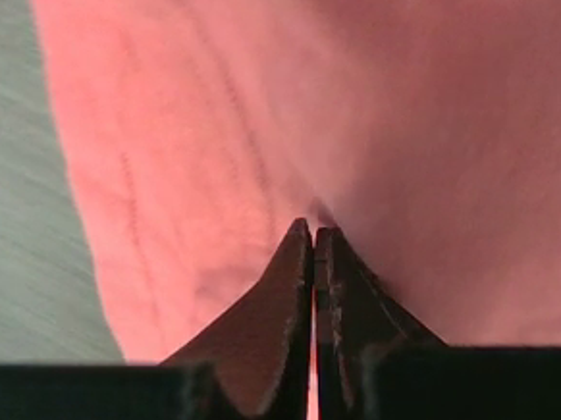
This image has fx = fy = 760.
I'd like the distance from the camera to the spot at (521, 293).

Around 13 cm

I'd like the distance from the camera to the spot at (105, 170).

Around 18 cm

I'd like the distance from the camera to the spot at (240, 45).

Around 12 cm

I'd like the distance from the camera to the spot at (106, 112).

Around 16 cm

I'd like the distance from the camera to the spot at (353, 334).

Around 9 cm

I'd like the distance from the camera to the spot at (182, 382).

Around 3 cm

